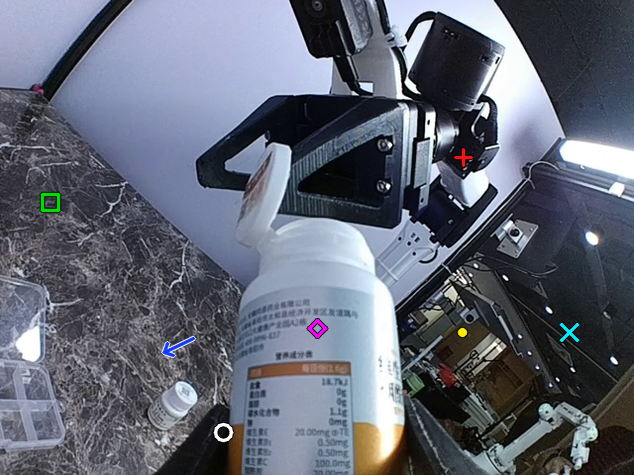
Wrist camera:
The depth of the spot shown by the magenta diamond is seventy-eight millimetres.
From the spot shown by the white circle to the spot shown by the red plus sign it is two hundred seventy-five millimetres.
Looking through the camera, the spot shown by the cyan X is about four thousand two hundred ten millimetres away.
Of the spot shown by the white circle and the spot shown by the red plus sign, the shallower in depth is the spot shown by the white circle.
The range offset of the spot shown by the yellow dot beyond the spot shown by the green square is three thousand six hundred ninety-two millimetres.
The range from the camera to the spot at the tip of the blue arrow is three hundred sixty-one millimetres.
